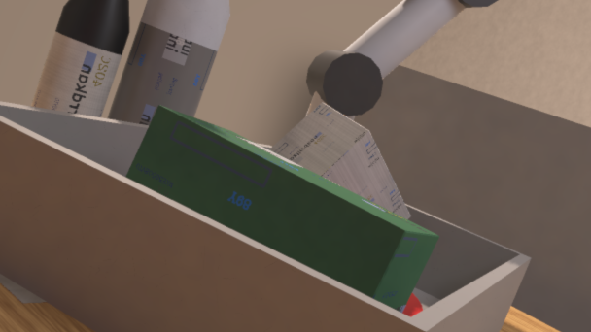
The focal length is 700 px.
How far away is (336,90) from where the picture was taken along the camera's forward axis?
2.722 ft

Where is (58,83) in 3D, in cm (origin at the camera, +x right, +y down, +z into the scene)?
(-20.7, -7.2, 63.1)

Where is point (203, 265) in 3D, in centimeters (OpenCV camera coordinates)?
(-4.3, 4.7, 32.8)

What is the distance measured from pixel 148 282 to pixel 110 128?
0.685 ft

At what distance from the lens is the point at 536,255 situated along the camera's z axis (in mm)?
919

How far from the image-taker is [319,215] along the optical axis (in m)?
0.381

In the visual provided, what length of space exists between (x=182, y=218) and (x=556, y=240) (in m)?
0.701

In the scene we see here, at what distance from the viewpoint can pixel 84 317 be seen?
356mm

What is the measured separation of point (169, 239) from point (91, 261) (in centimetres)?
4.8

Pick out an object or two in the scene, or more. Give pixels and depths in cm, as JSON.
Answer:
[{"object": "box", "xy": [283, 206], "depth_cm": 39.0}]

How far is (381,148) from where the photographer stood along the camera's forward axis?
1.105m

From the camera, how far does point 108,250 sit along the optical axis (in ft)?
1.152

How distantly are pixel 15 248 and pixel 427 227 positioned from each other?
409 mm

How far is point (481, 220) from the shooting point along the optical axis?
977 millimetres

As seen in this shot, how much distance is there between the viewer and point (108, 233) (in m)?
0.352
